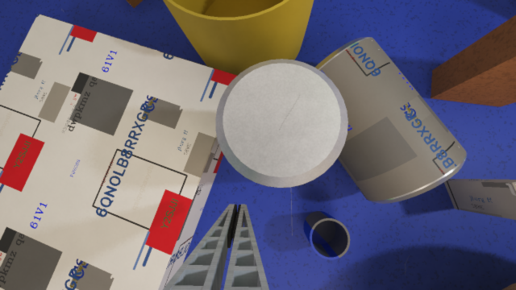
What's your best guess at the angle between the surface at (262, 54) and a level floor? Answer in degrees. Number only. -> 89
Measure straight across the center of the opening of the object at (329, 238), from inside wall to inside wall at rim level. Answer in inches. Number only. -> 1.1
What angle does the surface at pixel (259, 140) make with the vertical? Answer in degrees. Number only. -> 90
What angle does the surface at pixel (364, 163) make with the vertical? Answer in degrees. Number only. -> 32
